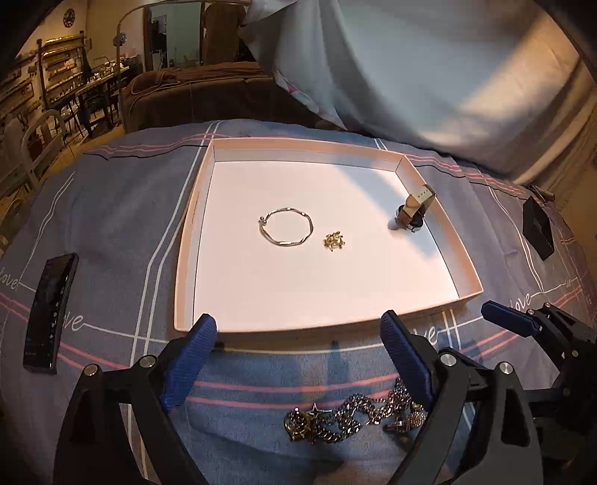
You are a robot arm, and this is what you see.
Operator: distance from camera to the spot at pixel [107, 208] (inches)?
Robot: 9.0
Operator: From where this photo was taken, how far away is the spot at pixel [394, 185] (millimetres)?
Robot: 325
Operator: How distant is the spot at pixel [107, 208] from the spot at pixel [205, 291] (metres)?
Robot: 0.205
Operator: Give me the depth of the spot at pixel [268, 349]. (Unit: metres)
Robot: 0.170
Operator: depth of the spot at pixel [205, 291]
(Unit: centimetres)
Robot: 18.9
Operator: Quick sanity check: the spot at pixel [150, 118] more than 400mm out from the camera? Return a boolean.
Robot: true
